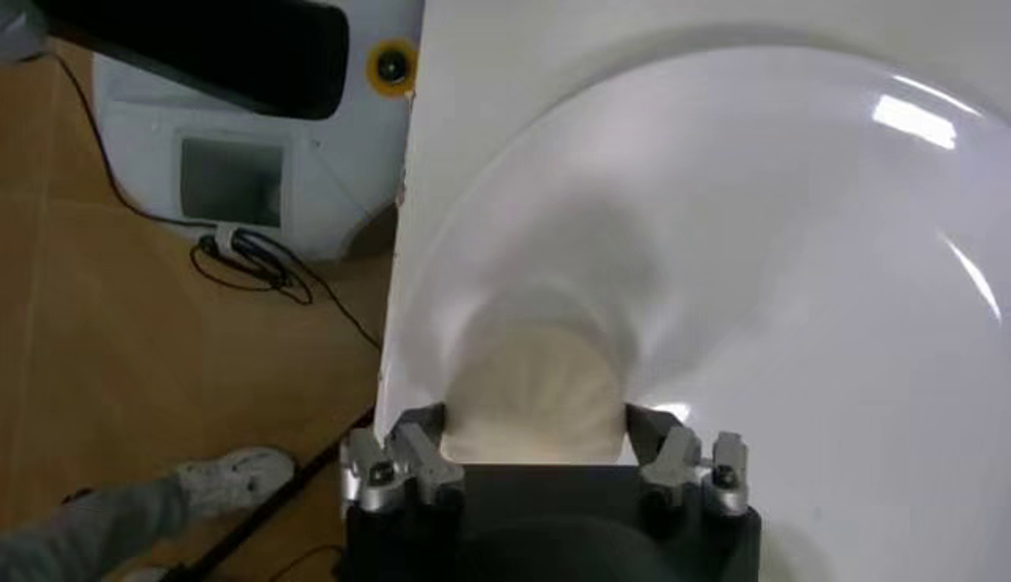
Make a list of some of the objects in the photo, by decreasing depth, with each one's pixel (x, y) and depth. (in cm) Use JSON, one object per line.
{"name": "white sneaker", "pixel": [244, 478], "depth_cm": 99.2}
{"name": "black cable", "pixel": [259, 256], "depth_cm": 82.8}
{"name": "white robot base", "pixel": [177, 151], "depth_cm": 79.4}
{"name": "black cable", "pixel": [210, 557], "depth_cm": 64.4}
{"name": "large white plate", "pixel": [806, 255], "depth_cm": 23.3}

